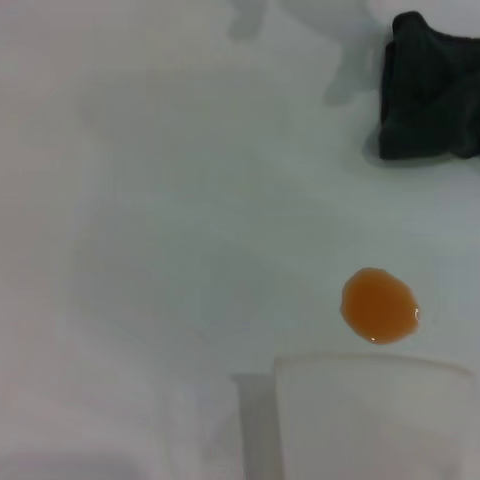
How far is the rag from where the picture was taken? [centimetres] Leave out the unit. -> 33
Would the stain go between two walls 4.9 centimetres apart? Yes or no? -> yes
